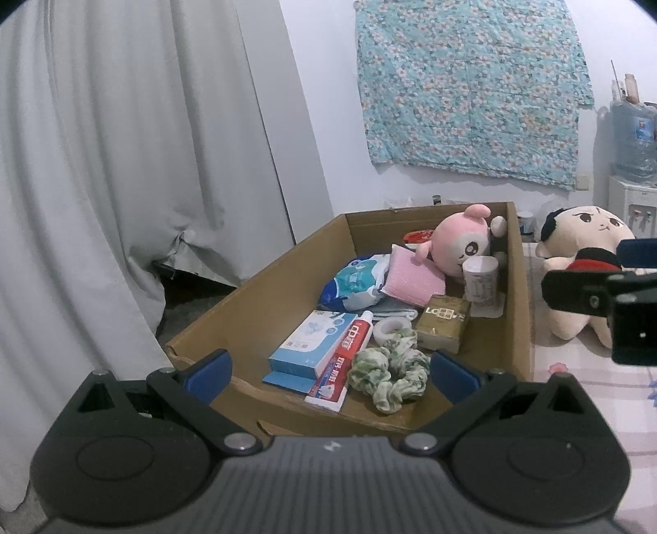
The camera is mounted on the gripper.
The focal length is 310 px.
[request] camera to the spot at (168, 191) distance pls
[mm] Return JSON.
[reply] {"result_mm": 1457}
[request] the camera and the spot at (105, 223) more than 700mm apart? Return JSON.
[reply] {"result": true}
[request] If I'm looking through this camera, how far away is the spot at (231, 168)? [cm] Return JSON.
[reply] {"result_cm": 155.9}
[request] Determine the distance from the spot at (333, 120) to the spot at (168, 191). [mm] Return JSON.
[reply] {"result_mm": 979}
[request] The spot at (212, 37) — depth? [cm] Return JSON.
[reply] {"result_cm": 130.3}
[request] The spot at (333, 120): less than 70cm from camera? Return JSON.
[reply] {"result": false}
